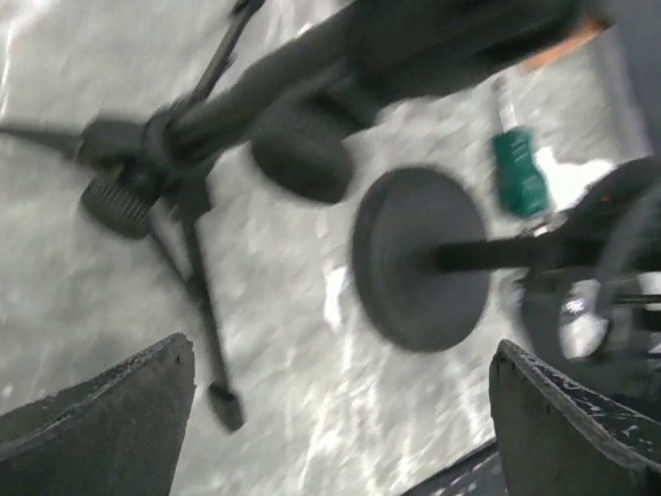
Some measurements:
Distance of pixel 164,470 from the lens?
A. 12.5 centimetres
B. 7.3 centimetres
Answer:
A. 12.5 centimetres
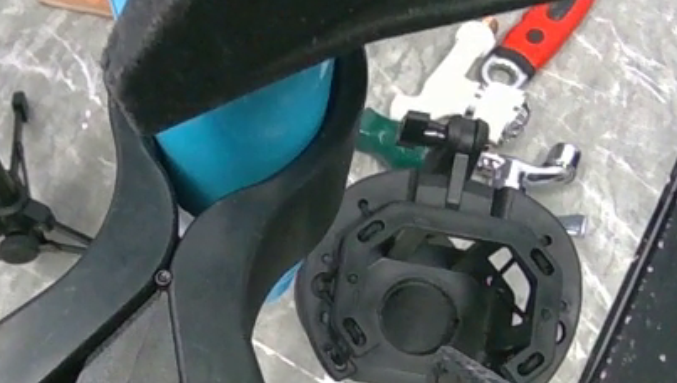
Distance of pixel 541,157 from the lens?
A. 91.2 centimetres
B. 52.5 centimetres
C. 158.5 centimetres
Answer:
B. 52.5 centimetres
